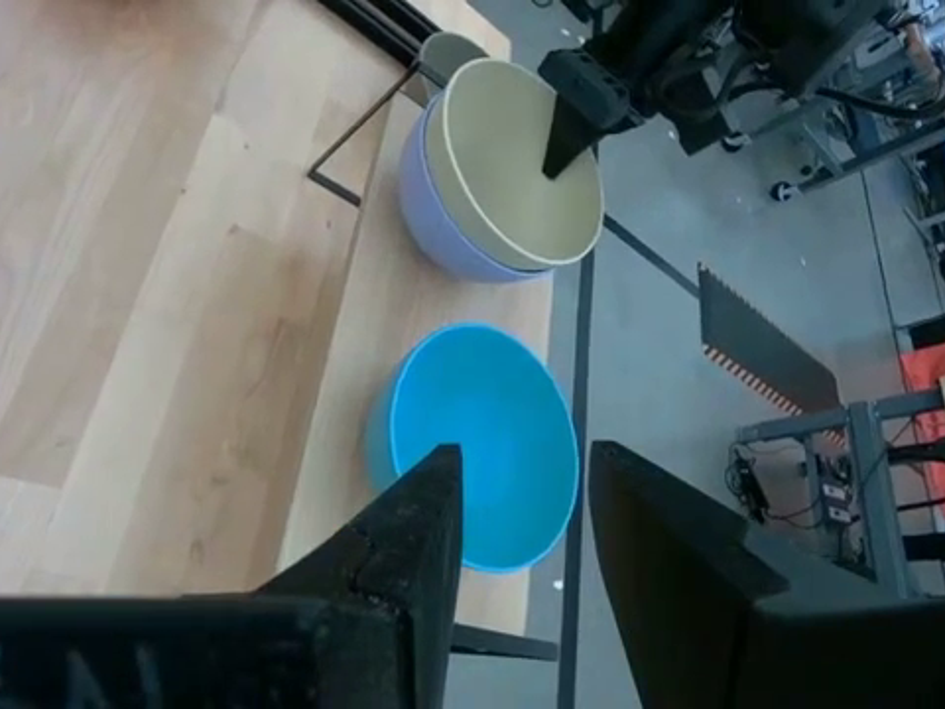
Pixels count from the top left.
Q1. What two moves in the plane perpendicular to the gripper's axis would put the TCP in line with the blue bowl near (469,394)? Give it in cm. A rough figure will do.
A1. Shift 1 centimetre left and 12 centimetres down.

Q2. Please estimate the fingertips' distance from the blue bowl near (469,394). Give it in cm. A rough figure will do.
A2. Distance is 33 centimetres.

